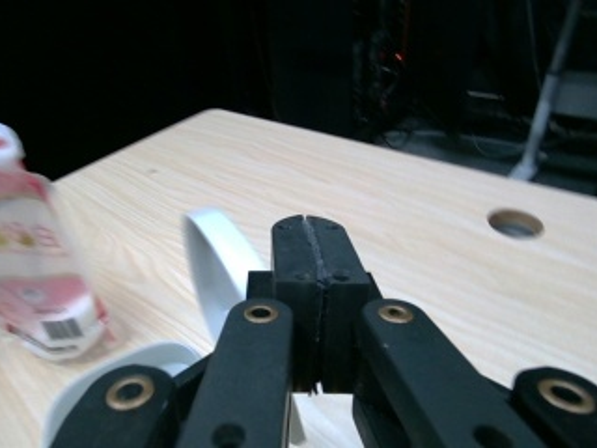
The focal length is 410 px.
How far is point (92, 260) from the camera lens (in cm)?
41.5

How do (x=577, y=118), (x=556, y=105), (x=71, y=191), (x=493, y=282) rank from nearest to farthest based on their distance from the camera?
(x=493, y=282)
(x=71, y=191)
(x=556, y=105)
(x=577, y=118)

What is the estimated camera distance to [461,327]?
0.322 m

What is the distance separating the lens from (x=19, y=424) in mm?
273

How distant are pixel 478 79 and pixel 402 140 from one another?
0.432 meters

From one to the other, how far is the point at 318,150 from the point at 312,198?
4.91 inches

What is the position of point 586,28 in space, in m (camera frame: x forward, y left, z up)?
(1.361, -0.922, 0.627)

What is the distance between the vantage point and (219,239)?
0.449 feet

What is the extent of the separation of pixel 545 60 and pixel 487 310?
5.512 feet

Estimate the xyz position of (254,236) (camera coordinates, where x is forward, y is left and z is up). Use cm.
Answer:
(43.1, 4.7, -1.3)

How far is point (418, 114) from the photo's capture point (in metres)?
1.995

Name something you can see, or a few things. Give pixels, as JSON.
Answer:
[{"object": "lid", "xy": [215, 254]}]

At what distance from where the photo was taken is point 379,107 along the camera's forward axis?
190.5 centimetres

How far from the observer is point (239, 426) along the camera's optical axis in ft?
0.157

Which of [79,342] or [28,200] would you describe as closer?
[28,200]

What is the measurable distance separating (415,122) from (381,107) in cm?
20.0

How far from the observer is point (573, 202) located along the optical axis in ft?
1.442

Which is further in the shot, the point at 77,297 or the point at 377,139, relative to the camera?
the point at 377,139
